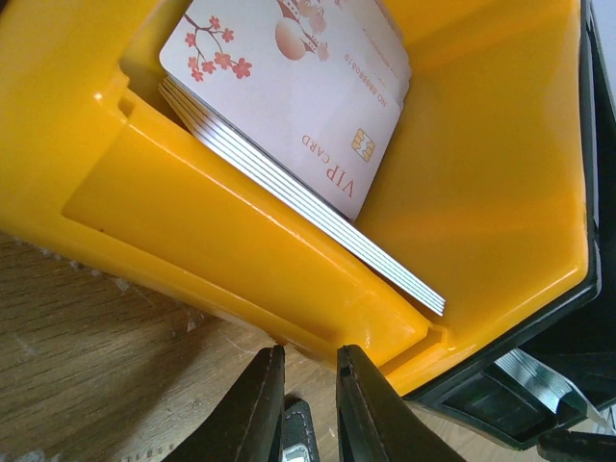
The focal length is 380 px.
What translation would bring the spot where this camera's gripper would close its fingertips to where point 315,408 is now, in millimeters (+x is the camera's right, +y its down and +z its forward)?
(2, 27, 37)

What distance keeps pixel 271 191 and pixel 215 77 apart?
53mm

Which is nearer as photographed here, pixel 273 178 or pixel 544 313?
pixel 273 178

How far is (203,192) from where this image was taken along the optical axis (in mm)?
62

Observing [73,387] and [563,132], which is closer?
[73,387]

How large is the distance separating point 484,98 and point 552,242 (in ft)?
0.21

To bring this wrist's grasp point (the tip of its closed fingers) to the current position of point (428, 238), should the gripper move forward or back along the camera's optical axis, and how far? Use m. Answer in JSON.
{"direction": "forward", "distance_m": 0.029}

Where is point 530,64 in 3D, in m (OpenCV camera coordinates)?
(0.080, -0.061, 0.134)

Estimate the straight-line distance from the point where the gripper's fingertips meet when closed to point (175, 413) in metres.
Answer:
0.04

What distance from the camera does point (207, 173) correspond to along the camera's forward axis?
6.0cm

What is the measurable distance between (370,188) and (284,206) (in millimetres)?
89

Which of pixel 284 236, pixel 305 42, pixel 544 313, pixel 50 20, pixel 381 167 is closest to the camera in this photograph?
pixel 50 20

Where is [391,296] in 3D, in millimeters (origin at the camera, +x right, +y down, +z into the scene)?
(20, 15, 91)

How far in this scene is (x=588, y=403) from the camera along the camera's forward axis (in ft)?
0.50

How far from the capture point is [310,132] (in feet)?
0.41

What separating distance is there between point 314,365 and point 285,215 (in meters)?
0.08

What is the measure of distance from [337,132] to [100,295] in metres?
0.09

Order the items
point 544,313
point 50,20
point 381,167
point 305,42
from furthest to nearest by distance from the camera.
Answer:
point 381,167, point 305,42, point 544,313, point 50,20

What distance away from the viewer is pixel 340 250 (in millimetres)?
79

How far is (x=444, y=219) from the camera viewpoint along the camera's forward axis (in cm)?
12.4

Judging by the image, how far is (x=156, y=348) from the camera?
9.5cm

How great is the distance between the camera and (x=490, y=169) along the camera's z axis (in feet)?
0.40

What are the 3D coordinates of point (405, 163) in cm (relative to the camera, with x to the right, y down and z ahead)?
(3.9, -2.8, 14.7)

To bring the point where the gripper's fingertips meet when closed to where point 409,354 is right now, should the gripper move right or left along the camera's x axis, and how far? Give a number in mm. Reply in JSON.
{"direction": "right", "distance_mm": 28}

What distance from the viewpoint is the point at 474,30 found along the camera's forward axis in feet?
0.52

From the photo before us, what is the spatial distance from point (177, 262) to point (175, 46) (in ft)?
0.19

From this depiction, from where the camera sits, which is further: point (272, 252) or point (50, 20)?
point (272, 252)
